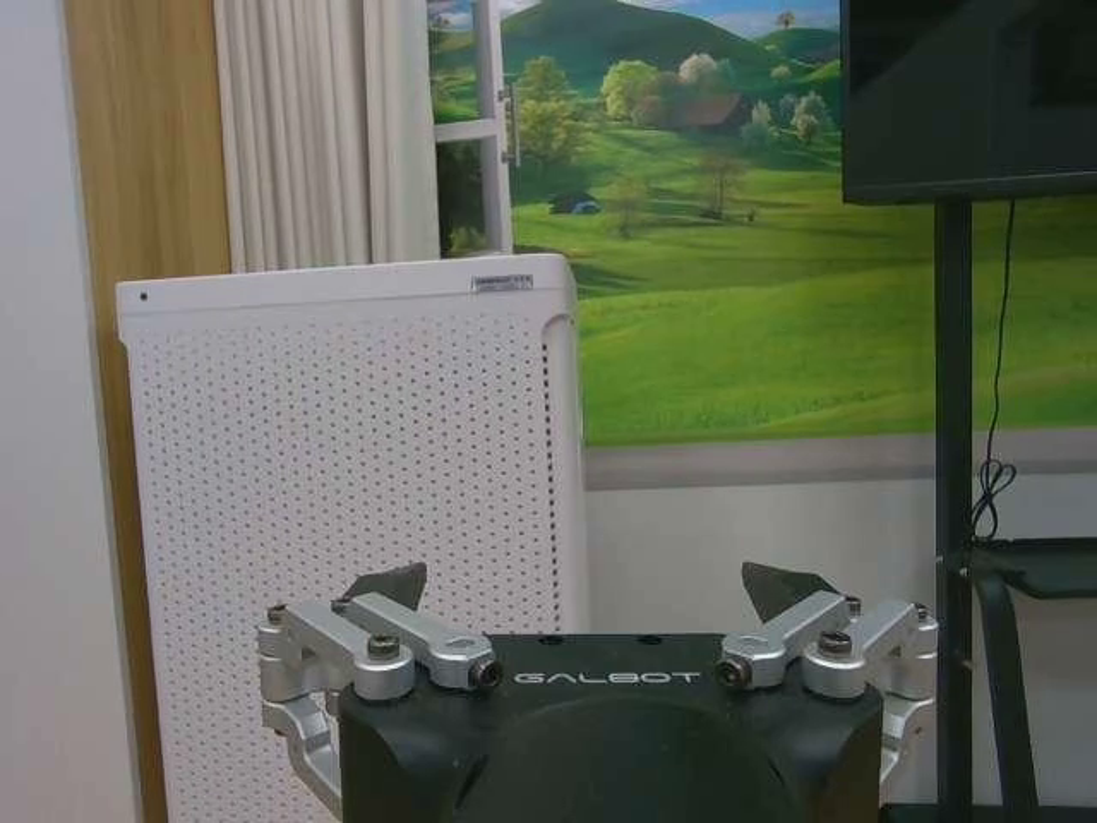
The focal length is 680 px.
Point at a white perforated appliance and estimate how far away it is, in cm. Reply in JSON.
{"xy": [340, 424], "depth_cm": 81.6}
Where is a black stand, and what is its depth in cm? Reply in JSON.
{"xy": [1053, 570], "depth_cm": 103.5}
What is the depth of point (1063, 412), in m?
1.21
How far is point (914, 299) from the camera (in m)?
1.22
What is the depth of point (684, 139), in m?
1.25
